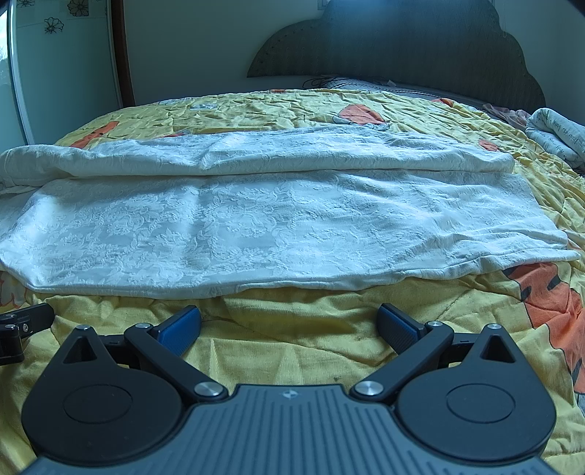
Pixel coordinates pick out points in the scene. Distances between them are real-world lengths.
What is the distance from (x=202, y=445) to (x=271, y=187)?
205 millimetres

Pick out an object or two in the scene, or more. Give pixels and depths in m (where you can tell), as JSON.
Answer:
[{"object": "dark scalloped headboard", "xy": [402, 40], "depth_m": 1.061}, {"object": "folded printed cloth", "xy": [559, 135]}]

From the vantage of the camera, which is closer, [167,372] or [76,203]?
[167,372]

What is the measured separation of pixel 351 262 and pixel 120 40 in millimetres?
1769

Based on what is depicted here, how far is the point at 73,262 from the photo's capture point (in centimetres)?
15.3

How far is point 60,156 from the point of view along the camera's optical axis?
22.6 cm

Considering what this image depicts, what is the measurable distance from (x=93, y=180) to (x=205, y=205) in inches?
6.57

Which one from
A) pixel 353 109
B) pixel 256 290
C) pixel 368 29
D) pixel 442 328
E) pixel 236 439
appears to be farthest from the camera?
pixel 368 29

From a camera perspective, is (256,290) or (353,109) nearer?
(256,290)

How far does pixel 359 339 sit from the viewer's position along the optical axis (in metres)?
0.13

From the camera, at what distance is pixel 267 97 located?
594mm

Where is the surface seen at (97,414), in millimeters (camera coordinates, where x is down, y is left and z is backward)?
(36, 41, -39)

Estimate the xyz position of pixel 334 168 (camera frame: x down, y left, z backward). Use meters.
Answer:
(-0.070, -0.043, -0.247)

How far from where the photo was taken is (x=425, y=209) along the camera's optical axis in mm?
197

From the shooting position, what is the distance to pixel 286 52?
3.809ft

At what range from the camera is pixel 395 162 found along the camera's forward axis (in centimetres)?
24.5

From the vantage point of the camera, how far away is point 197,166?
0.770ft
